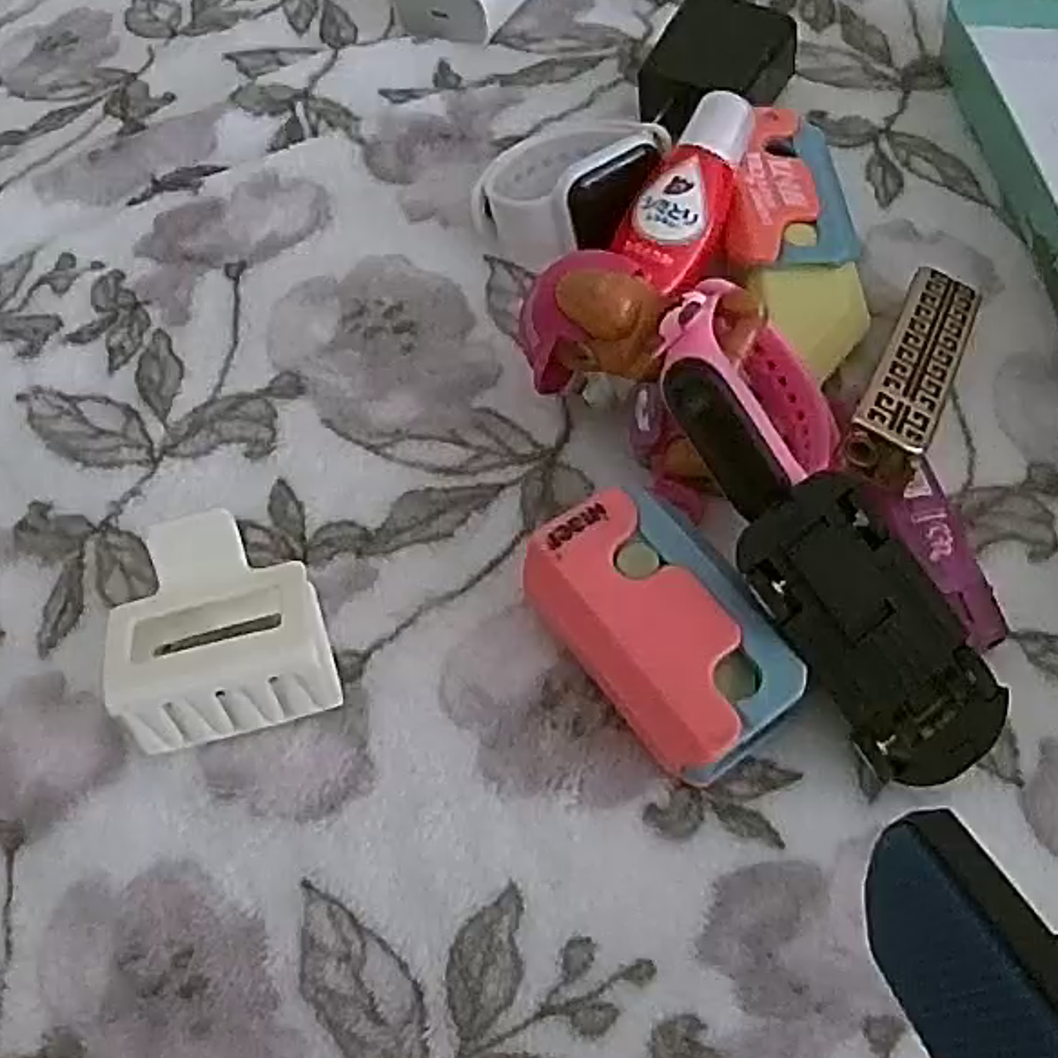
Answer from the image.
Prompt: Suppose a tracker confused the two and placed the black toy car seen at (x=873, y=643) at the red bottle seen at (x=683, y=193)'s location. In the image, is its error toward the right or left?
Response: Left.

Prompt: Someone meant to say 'the left one' of the black toy car seen at (x=873, y=643) and the red bottle seen at (x=683, y=193), as the camera sees them, but said 'the right one' by mistake. Which did they intend, the black toy car seen at (x=873, y=643) or the red bottle seen at (x=683, y=193)?
Response: The red bottle.

